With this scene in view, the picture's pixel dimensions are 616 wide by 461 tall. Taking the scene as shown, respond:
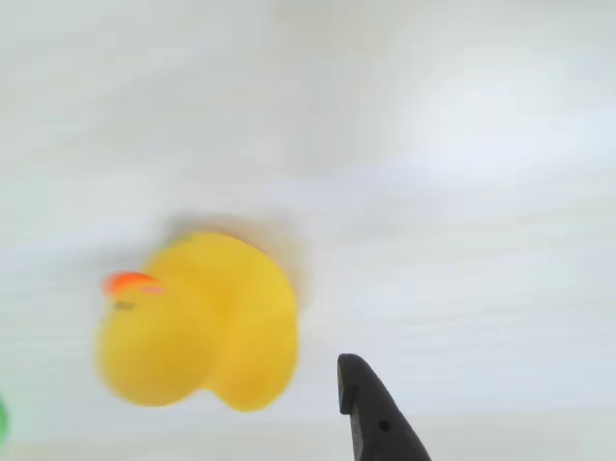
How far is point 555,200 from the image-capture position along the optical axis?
13.6cm

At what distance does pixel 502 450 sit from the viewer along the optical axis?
5.68 inches

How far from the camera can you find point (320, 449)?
0.493ft

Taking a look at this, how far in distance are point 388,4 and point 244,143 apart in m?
0.068

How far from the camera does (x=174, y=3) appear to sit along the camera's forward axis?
0.459 ft

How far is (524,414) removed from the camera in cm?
14.3

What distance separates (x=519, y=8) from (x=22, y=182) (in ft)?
0.670

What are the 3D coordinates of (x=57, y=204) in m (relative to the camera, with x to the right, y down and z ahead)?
(-0.111, -0.012, 0.152)

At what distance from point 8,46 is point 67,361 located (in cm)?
14.2

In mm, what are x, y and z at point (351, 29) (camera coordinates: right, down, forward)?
(15, -71, 136)

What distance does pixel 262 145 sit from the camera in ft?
0.468

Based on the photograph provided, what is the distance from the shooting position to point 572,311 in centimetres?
13.8

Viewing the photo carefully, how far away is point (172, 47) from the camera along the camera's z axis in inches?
5.57

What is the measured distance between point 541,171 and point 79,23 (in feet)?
0.600

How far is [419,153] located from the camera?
0.138 metres

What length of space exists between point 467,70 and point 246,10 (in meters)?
0.081

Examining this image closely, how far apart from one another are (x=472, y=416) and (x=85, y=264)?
0.571 feet

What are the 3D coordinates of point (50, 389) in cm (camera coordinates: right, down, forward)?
(-12.5, 7.7, 16.0)
